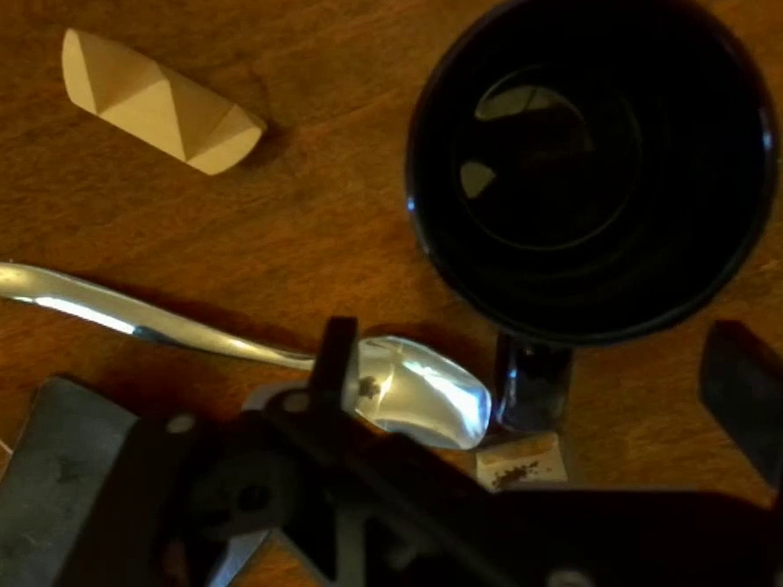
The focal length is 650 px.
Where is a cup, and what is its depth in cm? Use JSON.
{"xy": [590, 172], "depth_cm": 22.9}
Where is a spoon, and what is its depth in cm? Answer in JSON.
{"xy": [414, 394], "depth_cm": 23.8}
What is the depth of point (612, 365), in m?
0.249
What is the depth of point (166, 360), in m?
0.264
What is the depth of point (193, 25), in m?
0.235
